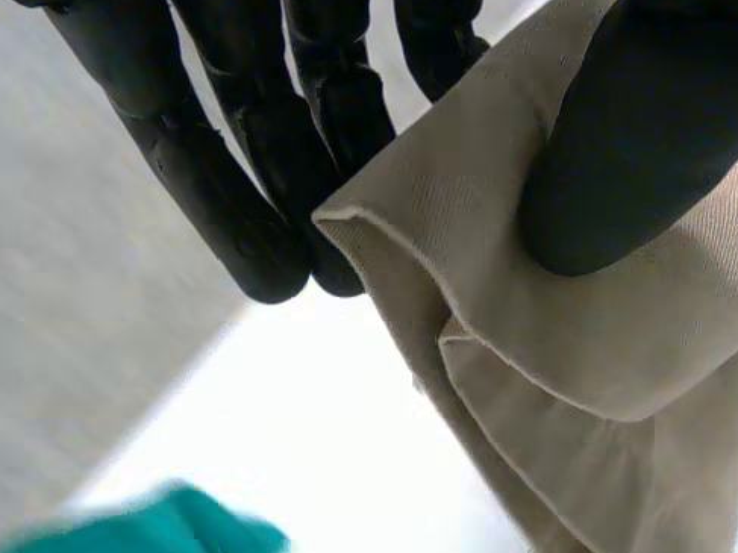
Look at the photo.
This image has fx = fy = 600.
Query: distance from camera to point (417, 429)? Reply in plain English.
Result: The distance from the camera to point (417, 429) is 42.6 cm.
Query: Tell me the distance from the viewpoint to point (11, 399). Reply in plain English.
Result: From the look of it, point (11, 399) is 66.0 cm from the camera.
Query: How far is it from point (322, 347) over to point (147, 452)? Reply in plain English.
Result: From point (322, 347) to point (147, 452) it is 25.8 cm.
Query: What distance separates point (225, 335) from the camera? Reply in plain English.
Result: The depth of point (225, 335) is 75.7 cm.
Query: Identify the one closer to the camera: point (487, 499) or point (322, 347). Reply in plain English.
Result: Of point (487, 499) and point (322, 347), the lower depth value goes to point (487, 499).
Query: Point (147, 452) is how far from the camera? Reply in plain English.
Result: From the look of it, point (147, 452) is 68.5 cm from the camera.
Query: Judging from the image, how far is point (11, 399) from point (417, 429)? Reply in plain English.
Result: Point (11, 399) and point (417, 429) sit about 48.1 cm from each other.
